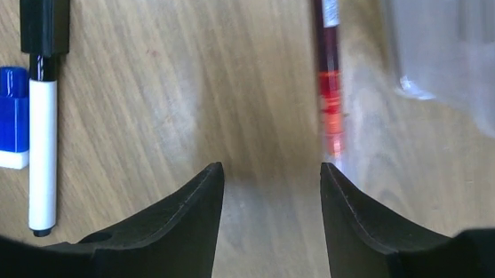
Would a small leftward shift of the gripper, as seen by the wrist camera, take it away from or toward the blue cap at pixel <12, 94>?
toward

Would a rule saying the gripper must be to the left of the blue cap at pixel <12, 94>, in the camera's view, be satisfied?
no

